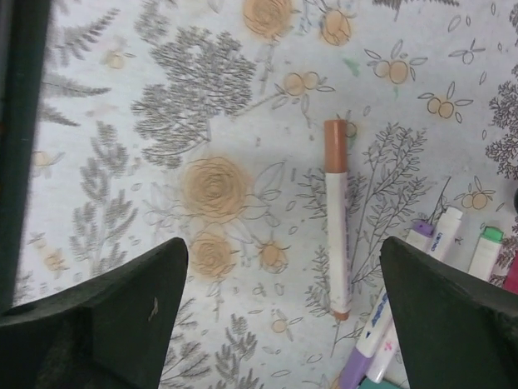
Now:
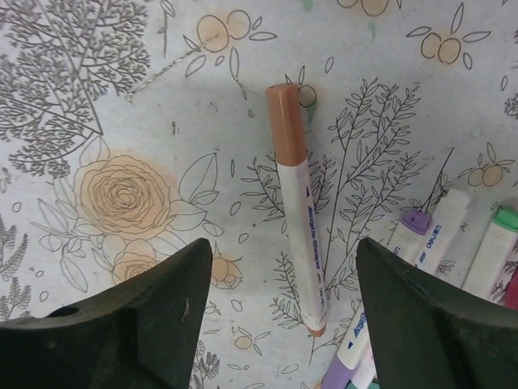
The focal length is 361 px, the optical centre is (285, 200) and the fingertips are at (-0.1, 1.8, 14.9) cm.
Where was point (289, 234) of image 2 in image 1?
[328, 231]
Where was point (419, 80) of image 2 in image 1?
[426, 127]
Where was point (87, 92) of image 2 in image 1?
[207, 112]
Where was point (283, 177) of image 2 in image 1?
[329, 183]
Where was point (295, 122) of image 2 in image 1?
[342, 144]
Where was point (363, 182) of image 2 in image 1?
[385, 195]
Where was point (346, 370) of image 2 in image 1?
[362, 360]
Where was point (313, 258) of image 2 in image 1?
[345, 253]
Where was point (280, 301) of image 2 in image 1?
[314, 289]
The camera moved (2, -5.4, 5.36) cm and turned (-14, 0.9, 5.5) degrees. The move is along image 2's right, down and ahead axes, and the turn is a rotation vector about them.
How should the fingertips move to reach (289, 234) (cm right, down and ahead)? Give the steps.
Match in image 1: (328, 231)
Lens distortion: small
With the camera's turn undone = (328, 231) rotated by (14, -0.9, -5.5) degrees = (321, 138)
Disparity in y = 138 - 234 = -96 px
Pixels from centre = 138 - 200 = -62 px
Depth = (focal length × move down - pixels from centre × move ahead) / disparity = (361 × (-5.4) - (-62) × 5.36) / (-96) = (-1949.4 - (-332.32)) / (-96) = -1617.08 / (-96) = 16.8 cm
Right of the camera = (x - centre x) × depth / focal length = (289 - 285) × 16.8 / 361 = 0.2 cm
Down from the camera = (y - centre y) × depth / focal length = (234 - 200) × 16.8 / 361 = 1.6 cm
Offset = (right, down, depth) - fingertips = (0.2, 1.6, 16.8) - (-0.1, 1.8, 14.9) = (0.3, -0.2, 1.9) cm
Would closing now pinch that exact spot? maybe
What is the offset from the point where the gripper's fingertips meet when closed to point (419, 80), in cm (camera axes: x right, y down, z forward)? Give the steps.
Match in image 1: (426, 127)
Lens distortion: small
With the camera's turn undone = (426, 127) rotated by (14, -0.9, -5.5) degrees = (419, 15)
Disparity in y = 15 - 80 = -65 px
Pixels from centre = 15 - 200 = -185 px
Depth = (focal length × move down - pixels from centre × move ahead) / disparity = (361 × (-5.4) - (-185) × 5.36) / (-65) = (-1949.4 - (-991.6)) / (-65) = -957.8 / (-65) = 14.7 cm
Right of the camera = (x - centre x) × depth / focal length = (419 - 285) × 14.7 / 361 = 5.5 cm
Down from the camera = (y - centre y) × depth / focal length = (80 - 200) × 14.7 / 361 = -4.9 cm
Offset = (right, down, depth) - fingertips = (5.5, -4.9, 14.7) - (-0.1, 1.8, 14.9) = (5.6, -6.7, -0.2) cm
Would closing now pinch that exact spot? no
